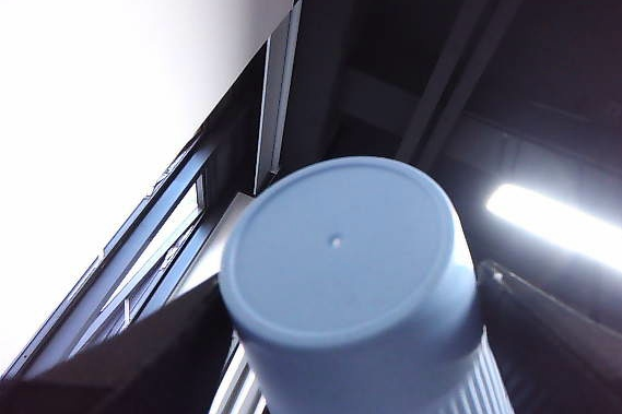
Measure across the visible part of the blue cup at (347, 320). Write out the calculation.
Actual size ≈ 5.3 cm
Edge pixels: (246, 349), (474, 285)
Apparent size = sqrt((474 - 246)^2 + (349 - 285)^2) = 237 px
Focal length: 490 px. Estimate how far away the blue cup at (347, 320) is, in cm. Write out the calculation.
Depth = focal length * actual size / apparent size = 490 * 5.3 / 237 = 11.0 cm
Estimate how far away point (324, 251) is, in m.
0.113
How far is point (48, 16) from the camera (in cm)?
84.5
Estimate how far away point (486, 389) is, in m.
0.120
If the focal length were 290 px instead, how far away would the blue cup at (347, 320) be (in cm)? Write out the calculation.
Depth = focal length * actual size / apparent size = 290 * 5.3 / 237 = 6.5 cm
